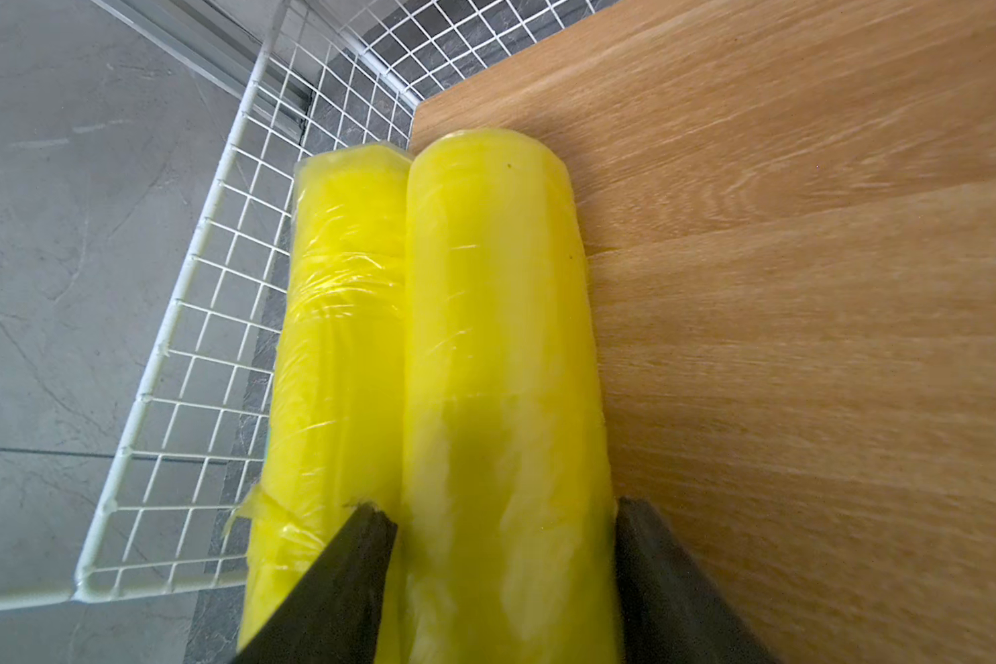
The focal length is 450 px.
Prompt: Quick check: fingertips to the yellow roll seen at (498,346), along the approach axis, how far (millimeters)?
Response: about 16 mm

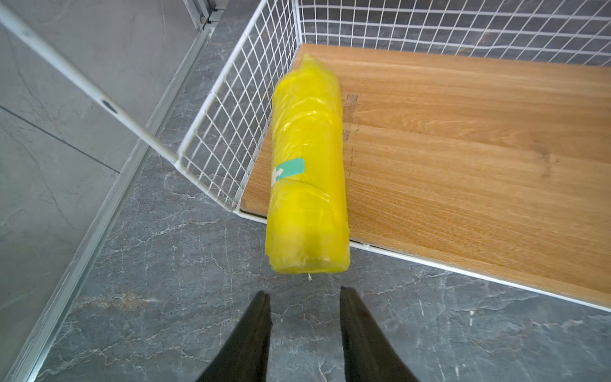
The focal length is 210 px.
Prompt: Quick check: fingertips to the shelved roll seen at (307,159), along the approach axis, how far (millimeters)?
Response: about 53 mm

